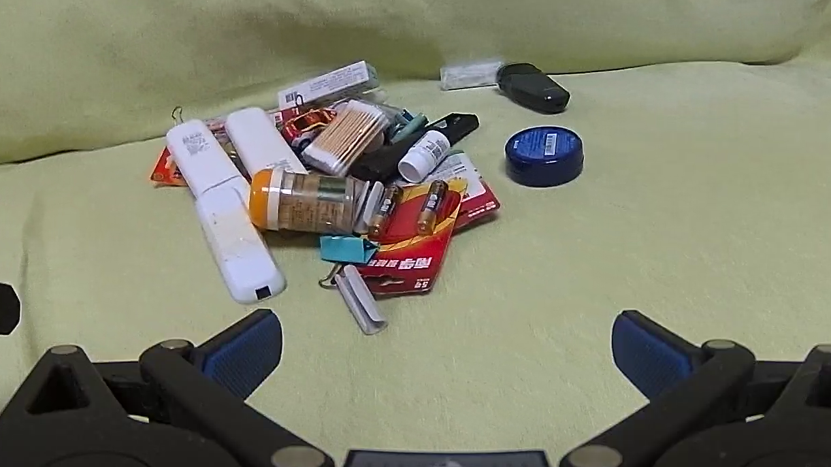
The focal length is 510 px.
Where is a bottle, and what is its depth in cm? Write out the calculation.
Pixel: (287, 201)
Opposite edges: (301, 231), (308, 173)
Size in pixels = sqrt((308 - 301)^2 + (231 - 173)^2) = 58 px
Real size: about 4.3 cm
Depth = focal length * real size / size in pixels = 510 * 4.3 / 58 = 37.8 cm
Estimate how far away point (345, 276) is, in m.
0.342
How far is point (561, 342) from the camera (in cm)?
28.3
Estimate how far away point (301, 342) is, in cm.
30.3
